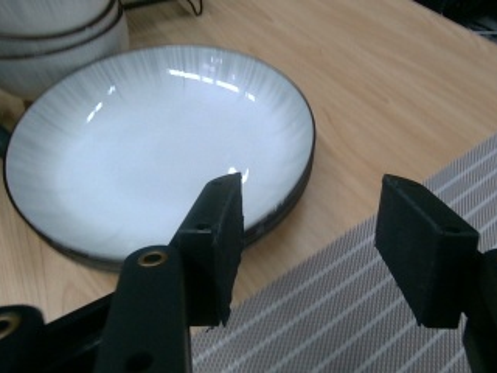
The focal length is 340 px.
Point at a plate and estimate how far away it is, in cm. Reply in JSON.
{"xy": [174, 115], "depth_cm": 26.2}
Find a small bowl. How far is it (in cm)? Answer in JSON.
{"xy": [25, 73], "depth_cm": 22.3}
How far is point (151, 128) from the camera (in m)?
0.25
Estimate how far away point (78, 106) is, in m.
0.23
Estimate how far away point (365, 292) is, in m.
0.20
